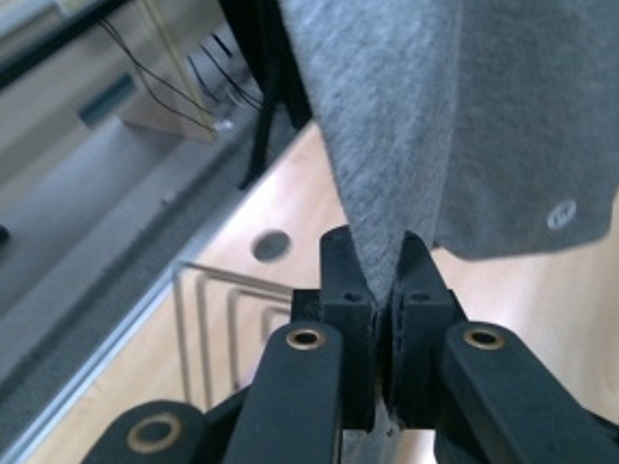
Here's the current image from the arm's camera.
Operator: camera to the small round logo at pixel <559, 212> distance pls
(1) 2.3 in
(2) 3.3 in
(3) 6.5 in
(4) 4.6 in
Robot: (3) 6.5 in
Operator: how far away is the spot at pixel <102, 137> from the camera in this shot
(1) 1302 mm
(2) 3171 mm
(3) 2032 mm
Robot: (3) 2032 mm
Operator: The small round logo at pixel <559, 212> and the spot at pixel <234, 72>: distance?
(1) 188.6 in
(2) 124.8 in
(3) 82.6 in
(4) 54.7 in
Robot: (3) 82.6 in
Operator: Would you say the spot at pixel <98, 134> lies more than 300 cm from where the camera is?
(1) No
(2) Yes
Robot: (1) No
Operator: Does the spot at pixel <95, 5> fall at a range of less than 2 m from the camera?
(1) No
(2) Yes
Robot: (2) Yes
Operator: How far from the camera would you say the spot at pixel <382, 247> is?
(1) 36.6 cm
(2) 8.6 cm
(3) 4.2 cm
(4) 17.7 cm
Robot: (2) 8.6 cm
